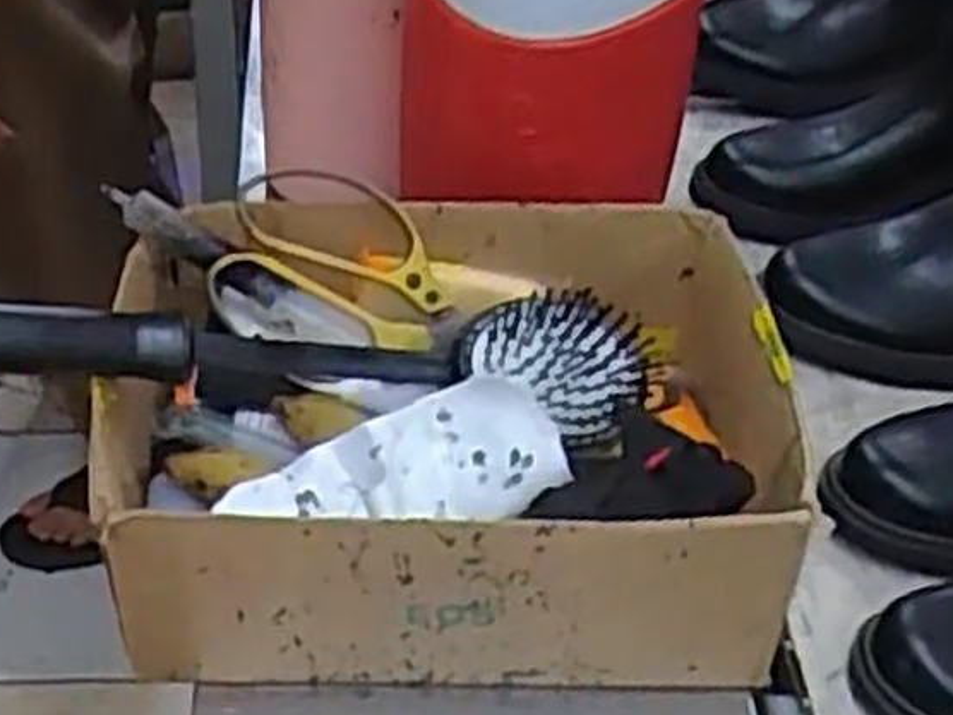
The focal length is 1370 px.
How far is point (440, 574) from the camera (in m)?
0.550
